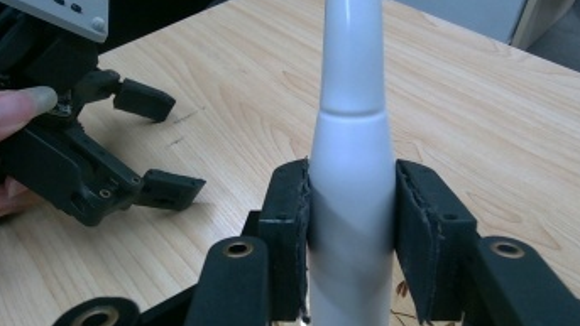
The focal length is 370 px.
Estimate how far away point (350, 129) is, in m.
0.084
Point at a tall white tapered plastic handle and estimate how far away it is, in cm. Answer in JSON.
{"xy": [352, 154], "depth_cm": 8.5}
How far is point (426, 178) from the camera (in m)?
0.091
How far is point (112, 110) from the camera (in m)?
0.310
